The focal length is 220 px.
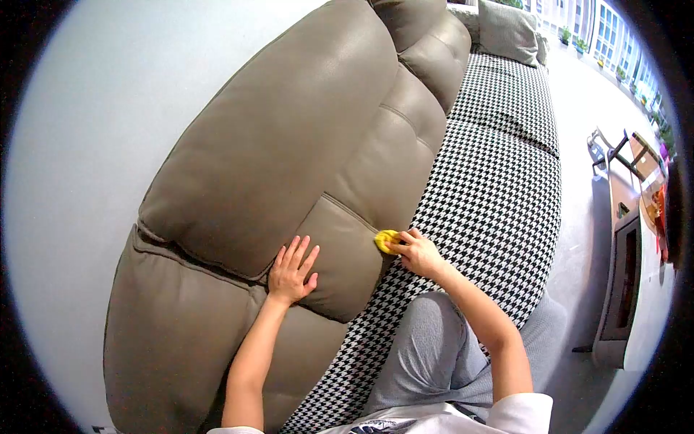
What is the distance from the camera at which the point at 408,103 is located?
0.57m

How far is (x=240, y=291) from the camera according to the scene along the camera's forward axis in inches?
16.80

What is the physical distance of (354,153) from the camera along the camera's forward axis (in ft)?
1.62

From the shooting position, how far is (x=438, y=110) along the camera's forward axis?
65.1 cm

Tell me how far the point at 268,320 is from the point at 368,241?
11.84 inches

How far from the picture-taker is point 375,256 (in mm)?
554

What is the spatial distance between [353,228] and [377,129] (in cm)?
24.9

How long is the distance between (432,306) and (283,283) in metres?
0.33

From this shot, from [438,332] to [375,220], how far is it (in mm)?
304

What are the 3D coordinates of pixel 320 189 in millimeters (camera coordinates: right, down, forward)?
(-47, -52, 474)

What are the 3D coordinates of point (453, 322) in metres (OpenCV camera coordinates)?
(0.236, 0.231, 0.389)

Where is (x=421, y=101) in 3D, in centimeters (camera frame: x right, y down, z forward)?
(24.7, -34.9, 60.0)

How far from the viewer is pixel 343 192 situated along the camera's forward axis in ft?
1.64

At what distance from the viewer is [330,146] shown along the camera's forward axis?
459 millimetres

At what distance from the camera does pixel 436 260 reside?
463 mm

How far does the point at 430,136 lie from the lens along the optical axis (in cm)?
61.5

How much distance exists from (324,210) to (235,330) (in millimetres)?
328

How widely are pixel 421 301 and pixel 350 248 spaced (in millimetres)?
212
